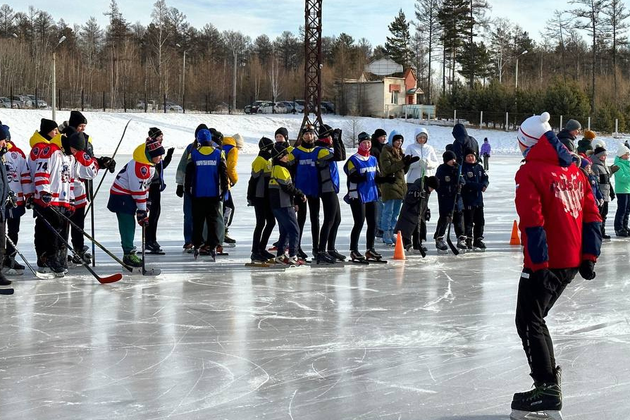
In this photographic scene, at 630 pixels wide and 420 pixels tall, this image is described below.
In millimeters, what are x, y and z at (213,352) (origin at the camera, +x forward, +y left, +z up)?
(6368, 776, -1087)

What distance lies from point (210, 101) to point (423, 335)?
6865 cm

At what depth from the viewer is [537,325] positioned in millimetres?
4883

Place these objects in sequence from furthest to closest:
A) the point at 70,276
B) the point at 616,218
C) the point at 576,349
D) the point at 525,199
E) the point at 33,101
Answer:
the point at 33,101 > the point at 616,218 > the point at 70,276 > the point at 576,349 > the point at 525,199

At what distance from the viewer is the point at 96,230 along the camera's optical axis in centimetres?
1353

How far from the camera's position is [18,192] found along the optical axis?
967 centimetres

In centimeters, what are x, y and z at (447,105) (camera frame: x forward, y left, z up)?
(6094, -966, 766)

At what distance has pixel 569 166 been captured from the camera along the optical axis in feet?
16.0

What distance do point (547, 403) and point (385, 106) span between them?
6592cm

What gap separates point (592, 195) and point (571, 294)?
4086 millimetres

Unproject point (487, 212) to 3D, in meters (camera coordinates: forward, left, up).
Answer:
(17.02, -3.50, -0.05)

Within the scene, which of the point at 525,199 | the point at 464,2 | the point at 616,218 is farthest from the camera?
the point at 464,2

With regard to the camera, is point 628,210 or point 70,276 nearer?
point 70,276

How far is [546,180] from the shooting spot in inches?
188

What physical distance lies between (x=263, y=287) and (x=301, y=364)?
3130 mm

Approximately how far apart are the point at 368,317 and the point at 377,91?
63.5 m

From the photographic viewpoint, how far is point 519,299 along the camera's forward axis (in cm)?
499

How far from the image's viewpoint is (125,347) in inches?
256

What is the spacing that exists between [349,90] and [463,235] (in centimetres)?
5832

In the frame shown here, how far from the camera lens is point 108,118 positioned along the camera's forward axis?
5150 cm

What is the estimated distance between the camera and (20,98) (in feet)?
198

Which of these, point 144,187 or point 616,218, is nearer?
point 144,187

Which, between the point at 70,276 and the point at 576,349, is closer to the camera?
the point at 576,349
